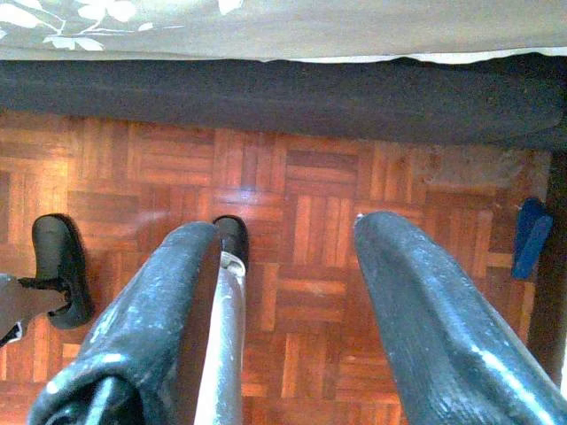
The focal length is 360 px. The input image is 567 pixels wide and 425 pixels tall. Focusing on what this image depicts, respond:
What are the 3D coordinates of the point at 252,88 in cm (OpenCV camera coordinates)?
(-3.2, -12.1, 35.9)

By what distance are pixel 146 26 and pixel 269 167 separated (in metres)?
0.405

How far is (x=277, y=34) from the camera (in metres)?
0.274

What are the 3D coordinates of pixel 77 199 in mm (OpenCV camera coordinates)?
(-374, -13, 641)

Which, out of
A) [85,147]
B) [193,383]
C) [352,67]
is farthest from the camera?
[85,147]

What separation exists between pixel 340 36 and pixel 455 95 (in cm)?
16.1

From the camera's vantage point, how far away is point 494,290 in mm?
695

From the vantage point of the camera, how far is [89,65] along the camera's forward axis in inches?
13.94

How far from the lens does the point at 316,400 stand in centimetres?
70.0

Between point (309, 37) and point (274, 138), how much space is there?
1.218ft

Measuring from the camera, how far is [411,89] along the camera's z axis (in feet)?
1.177

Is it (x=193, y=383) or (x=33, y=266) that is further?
(x=33, y=266)

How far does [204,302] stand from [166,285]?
0.046 ft

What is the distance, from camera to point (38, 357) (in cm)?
66.8

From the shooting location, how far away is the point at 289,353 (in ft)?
2.253

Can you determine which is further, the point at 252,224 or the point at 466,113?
the point at 252,224

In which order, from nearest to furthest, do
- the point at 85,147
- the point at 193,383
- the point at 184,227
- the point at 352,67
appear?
1. the point at 193,383
2. the point at 184,227
3. the point at 352,67
4. the point at 85,147

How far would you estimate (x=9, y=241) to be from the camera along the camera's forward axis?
64.6 cm

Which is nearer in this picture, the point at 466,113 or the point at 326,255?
the point at 466,113

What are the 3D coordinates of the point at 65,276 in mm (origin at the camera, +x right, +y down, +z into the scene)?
(-386, 123, 622)

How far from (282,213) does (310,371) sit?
0.316 meters

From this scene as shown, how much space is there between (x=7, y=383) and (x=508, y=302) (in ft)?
3.232

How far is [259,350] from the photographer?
2.249 feet
